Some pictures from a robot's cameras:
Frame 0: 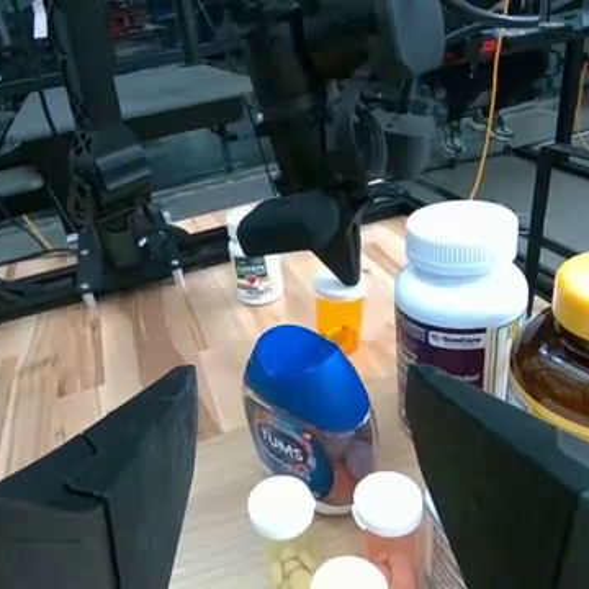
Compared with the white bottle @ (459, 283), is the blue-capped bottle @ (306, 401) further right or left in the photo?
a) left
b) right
a
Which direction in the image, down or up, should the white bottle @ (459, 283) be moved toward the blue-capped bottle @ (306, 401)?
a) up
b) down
b
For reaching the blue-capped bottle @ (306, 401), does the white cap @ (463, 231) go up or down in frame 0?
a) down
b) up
a
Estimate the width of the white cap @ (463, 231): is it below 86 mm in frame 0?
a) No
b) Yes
b
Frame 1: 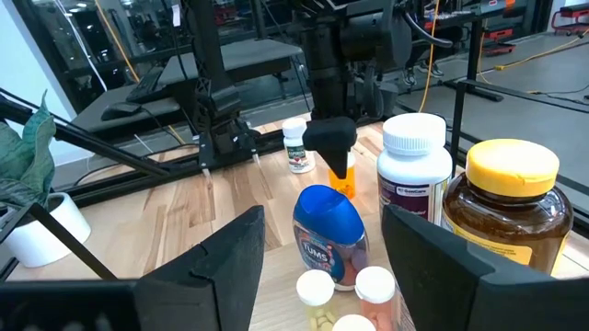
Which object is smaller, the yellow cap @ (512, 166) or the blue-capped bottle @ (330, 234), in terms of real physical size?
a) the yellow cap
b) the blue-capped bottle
a
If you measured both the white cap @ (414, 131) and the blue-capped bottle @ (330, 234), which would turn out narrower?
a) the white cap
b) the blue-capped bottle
a
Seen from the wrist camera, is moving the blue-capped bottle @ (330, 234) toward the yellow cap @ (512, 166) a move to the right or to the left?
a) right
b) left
a
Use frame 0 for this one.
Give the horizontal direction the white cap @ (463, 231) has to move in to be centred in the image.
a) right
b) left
b
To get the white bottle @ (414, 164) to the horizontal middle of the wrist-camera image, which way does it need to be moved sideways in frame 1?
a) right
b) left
b
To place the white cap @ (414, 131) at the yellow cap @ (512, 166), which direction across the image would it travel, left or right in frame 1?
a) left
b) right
b
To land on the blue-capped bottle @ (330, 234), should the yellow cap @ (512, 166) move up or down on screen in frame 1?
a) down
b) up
a
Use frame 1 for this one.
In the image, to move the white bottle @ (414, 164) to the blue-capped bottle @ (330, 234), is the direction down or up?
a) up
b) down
b
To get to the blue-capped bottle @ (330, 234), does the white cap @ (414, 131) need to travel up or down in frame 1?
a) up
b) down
b
